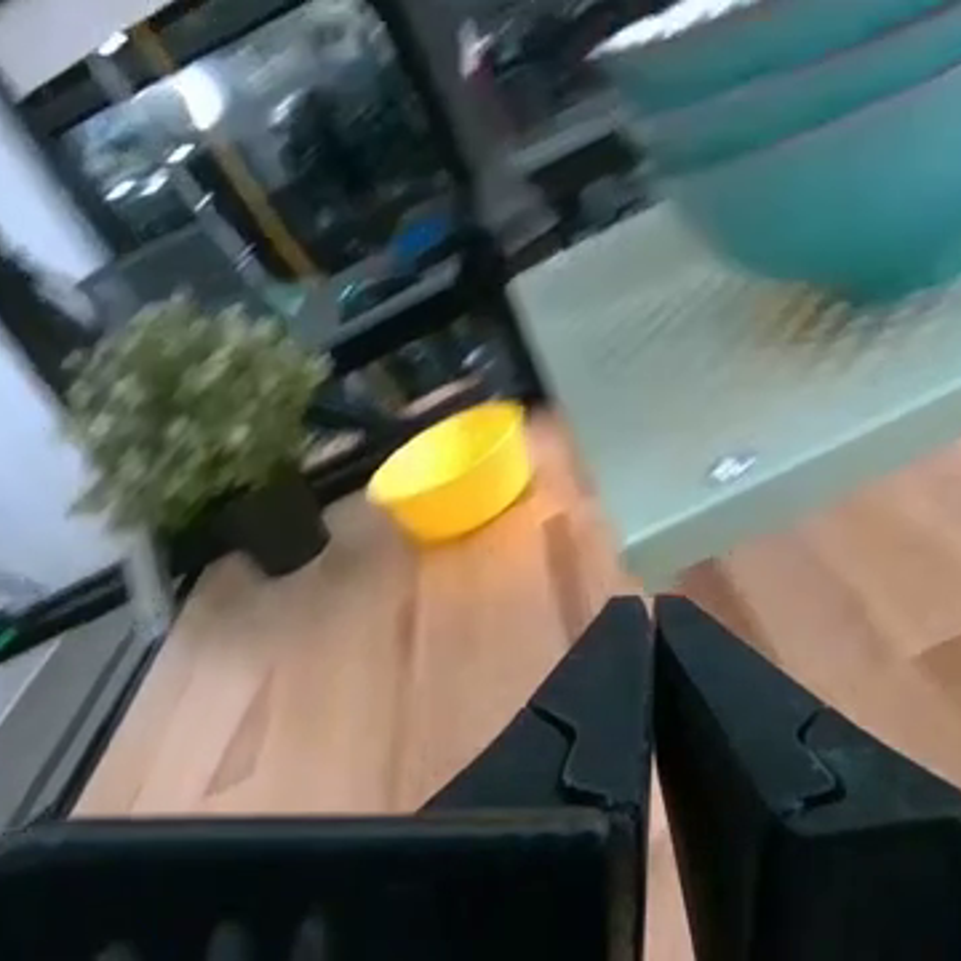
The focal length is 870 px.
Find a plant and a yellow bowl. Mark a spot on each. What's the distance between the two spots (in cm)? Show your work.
Plant: pixel (193, 388), depth ≈ 58.4 cm
Yellow bowl: pixel (479, 489), depth ≈ 58.5 cm
Difference in the image plane ≈ 20.6 cm
Depth difference = 58.5 - 58.4 = 0.1 cm
Straight-line distance = √(difference in the image plane² + depth difference²) = √(20.6² + 0.1²) = 20.6 cm
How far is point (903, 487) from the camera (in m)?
0.421
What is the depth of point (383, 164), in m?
3.463
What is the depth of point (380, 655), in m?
0.511
